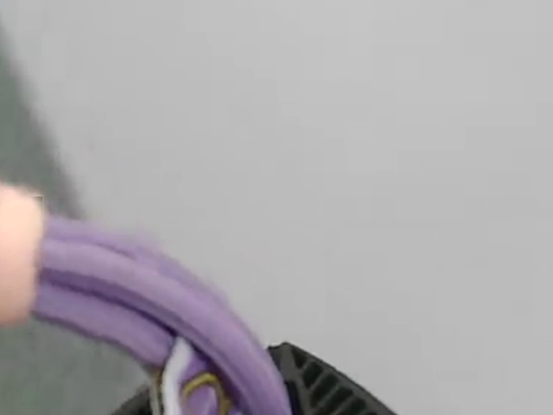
For this image, is pixel x=365, y=44 less than 660 mm away from the camera?
Yes.
I need to know if pixel x=401, y=280 is closer than 200 mm to the camera.
No.
Please tell me the depth of pixel x=194, y=12 as seen from the camera. Answer in millimeters.
329 mm, roughly.
How far off is pixel x=490, y=156 from whoever took this picture (millimeters)?
It's 328 mm away.
Q: distance between pixel x=365, y=44 and pixel x=475, y=91 (millimeters)?
My estimate is 58 mm.
What's the straight distance from pixel x=200, y=228 over to pixel x=194, y=12 (millimeters)?
Around 111 mm, point to point.
What distance separates pixel x=475, y=91 from the camera (millimeters)?
Around 322 mm.
the depth at pixel x=200, y=228 (millimeters)?
The depth is 362 mm.
